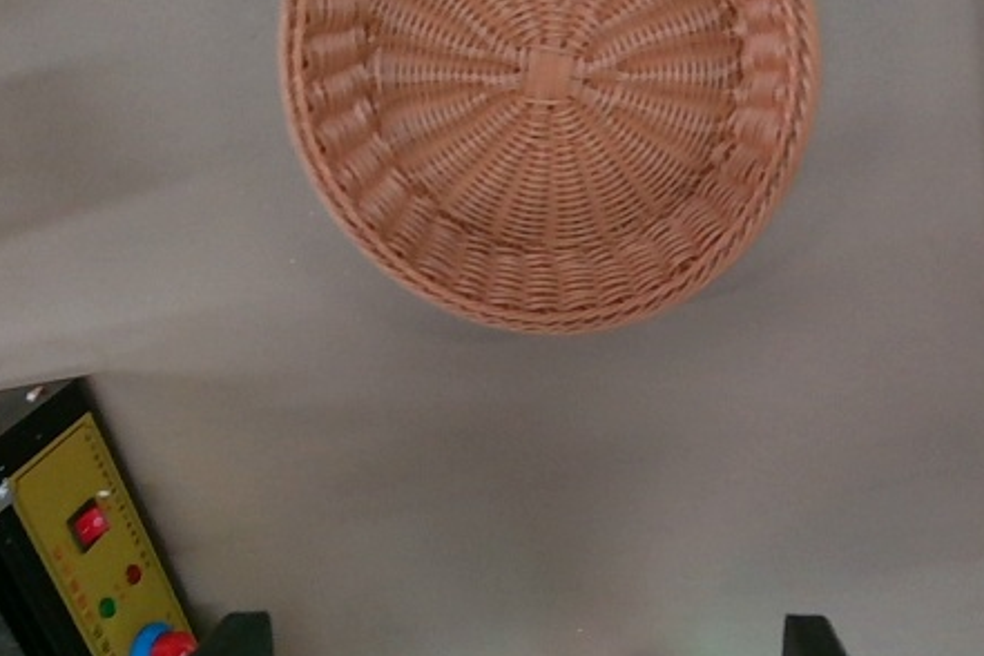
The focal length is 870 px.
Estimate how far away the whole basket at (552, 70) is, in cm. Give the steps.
Real size ≈ 28.8 cm
Edges: (284, 68), (817, 68)
Apparent size = 817 - 284 = 533 px
Distance = focal length × real size / apparent size = 870 × 28.8 / 533 = 47.0 cm
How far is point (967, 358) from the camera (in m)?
0.592
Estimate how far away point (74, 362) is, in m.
0.598
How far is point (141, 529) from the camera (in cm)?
62.6
